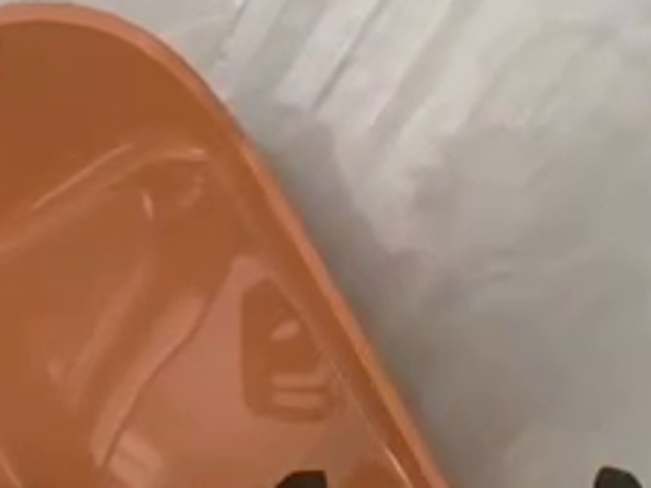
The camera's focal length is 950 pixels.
From the camera, how far is the surface at (547,311) (inches)? Just the number. 7.0
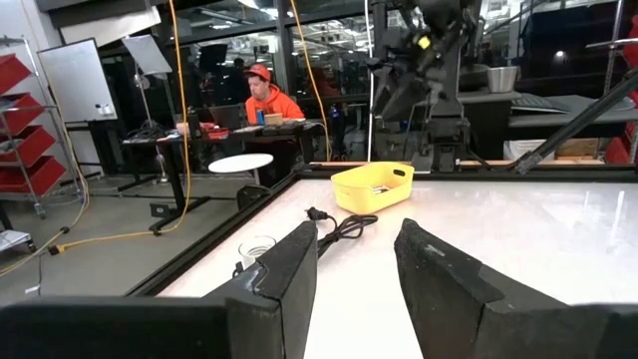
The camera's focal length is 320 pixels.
From the camera, how far is the surface at (334,136) (inches)? Just the number. 140.5
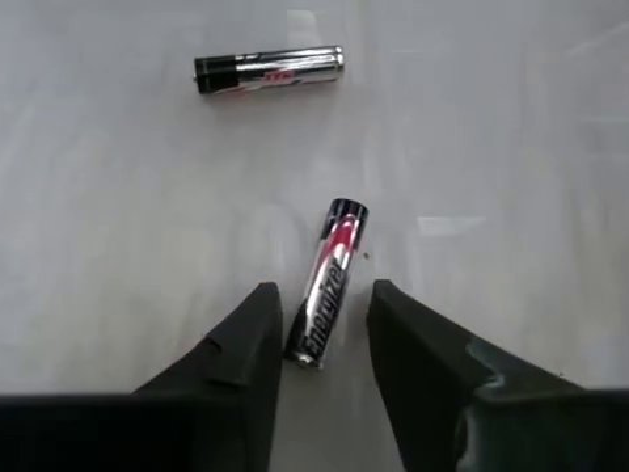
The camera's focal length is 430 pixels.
From the camera, how far is the surface at (281,28) (inches)? Just the number. 5.1
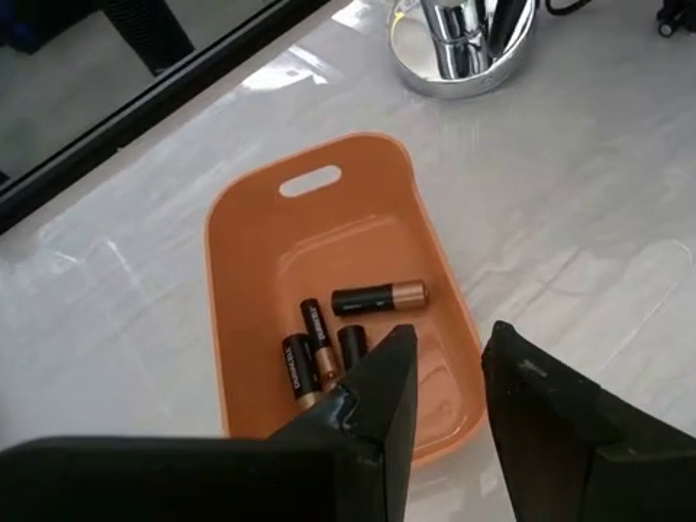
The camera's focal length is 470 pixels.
From the camera, how far is the surface at (371,121) (inches)? Just the number. 12.6
